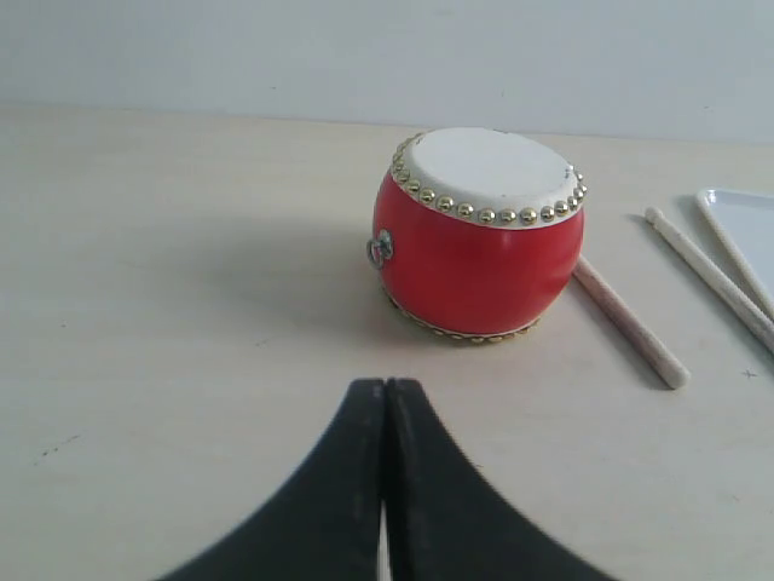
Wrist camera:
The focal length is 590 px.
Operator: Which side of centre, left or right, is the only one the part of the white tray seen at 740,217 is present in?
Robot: right
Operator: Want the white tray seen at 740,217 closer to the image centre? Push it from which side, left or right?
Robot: right
